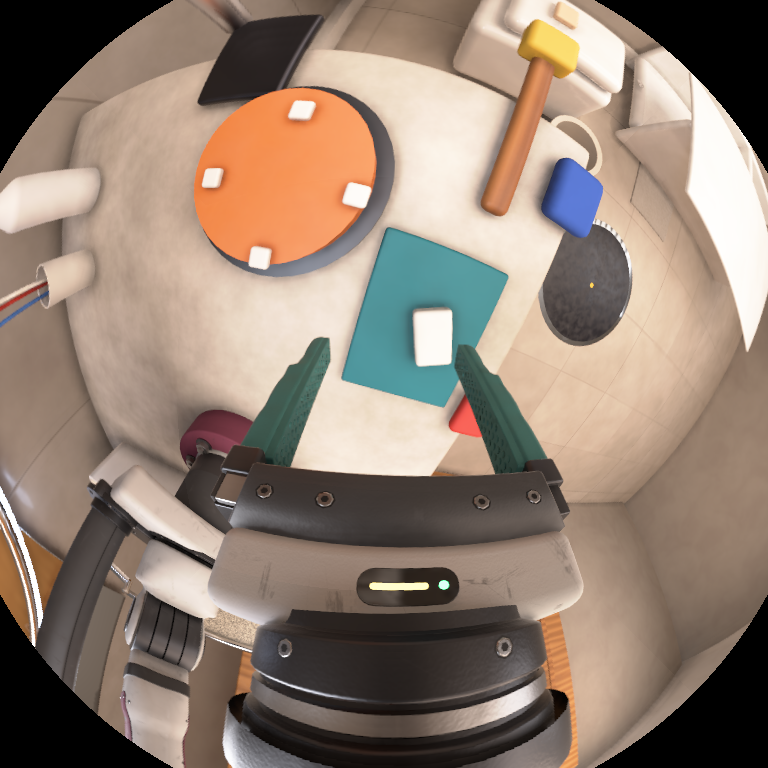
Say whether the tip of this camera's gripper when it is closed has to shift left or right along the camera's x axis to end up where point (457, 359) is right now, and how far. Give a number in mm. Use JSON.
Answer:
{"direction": "right", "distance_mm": 40}

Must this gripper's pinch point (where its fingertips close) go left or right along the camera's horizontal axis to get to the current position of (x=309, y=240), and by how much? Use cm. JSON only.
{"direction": "left", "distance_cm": 6.4}

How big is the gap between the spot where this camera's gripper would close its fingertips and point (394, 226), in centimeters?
11.9

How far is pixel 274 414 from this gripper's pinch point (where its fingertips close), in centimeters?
9.3

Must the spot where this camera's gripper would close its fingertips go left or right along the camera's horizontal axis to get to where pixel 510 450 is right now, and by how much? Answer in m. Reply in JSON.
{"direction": "right", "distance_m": 0.039}

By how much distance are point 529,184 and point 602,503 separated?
3559mm

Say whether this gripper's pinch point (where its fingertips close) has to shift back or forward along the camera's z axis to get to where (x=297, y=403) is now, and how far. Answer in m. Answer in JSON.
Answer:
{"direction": "back", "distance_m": 0.063}

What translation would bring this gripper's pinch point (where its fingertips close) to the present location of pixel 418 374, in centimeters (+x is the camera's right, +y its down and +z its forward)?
(2.9, 1.1, 10.2)

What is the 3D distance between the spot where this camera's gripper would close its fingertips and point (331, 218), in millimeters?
114

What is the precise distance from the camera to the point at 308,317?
0.806ft

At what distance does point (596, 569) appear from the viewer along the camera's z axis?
1.38 meters

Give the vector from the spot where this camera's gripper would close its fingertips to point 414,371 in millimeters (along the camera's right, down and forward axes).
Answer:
(25, 8, 100)

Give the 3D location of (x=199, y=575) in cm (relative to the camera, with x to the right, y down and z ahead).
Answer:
(-18.7, 19.4, 17.0)

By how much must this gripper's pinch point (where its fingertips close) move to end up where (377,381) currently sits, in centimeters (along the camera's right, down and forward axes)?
(-1.3, 1.8, 10.8)

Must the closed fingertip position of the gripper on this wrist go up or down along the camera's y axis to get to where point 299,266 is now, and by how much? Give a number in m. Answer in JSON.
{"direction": "up", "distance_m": 0.083}

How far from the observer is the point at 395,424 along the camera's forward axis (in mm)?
316

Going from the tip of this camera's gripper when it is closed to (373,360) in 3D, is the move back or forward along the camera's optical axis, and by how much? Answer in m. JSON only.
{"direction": "forward", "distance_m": 0.094}

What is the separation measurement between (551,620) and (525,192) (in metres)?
1.84

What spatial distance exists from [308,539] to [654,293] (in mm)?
1981

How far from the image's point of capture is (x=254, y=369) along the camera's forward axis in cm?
27.8
